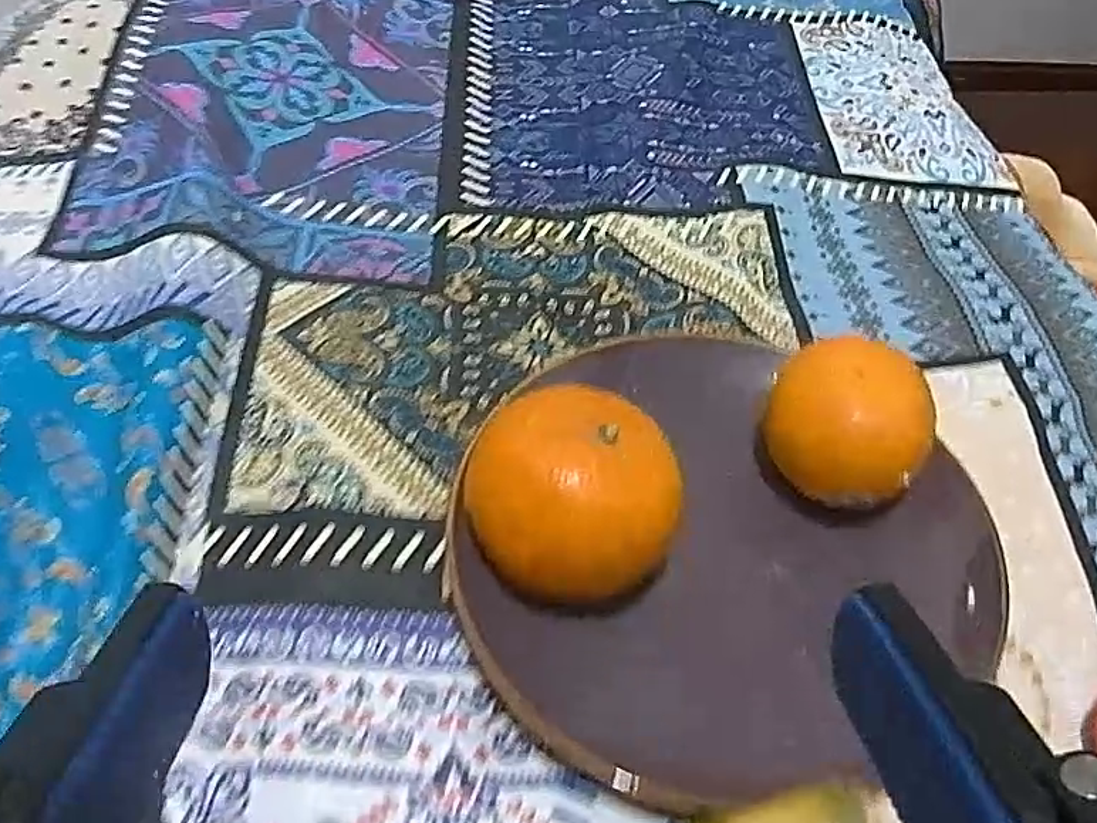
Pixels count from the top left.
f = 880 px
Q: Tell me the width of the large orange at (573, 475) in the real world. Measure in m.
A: Just about 0.065 m.
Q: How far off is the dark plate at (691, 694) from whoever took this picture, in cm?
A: It's 25.3 cm away.
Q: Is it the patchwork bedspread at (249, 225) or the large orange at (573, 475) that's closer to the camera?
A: Should be the large orange.
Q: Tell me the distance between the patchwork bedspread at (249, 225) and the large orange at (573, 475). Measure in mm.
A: I get 211 mm.
